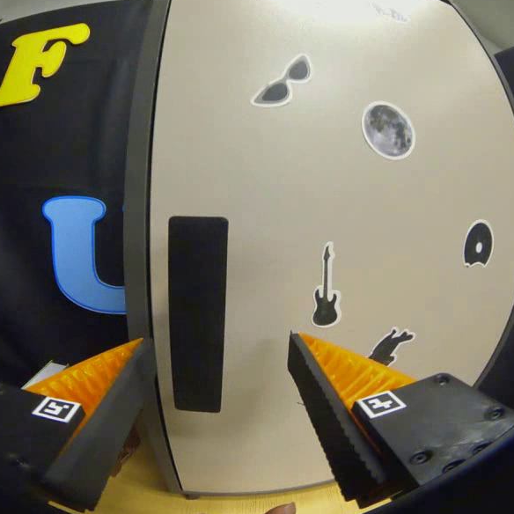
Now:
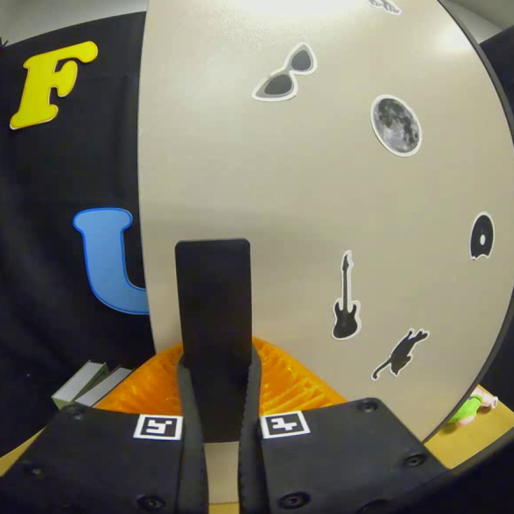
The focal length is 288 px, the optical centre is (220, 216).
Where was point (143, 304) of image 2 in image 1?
[112, 302]
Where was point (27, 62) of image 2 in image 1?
[16, 41]
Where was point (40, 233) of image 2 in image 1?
[8, 219]
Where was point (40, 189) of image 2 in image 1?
[12, 173]
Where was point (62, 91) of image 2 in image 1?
[47, 71]
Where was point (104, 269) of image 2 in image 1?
[71, 263]
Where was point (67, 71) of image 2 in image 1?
[55, 52]
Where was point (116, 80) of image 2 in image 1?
[104, 64]
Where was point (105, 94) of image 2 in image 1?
[91, 77]
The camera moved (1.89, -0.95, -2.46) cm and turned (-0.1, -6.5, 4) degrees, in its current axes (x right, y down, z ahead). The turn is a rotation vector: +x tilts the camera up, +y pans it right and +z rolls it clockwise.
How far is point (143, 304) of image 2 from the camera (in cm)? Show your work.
In image 1: (112, 302)
Lens distortion: too large to triangulate
Estimated depth: about 69.0 cm
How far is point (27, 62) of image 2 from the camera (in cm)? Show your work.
In image 1: (16, 41)
Lens distortion: too large to triangulate
Estimated depth: about 71.2 cm
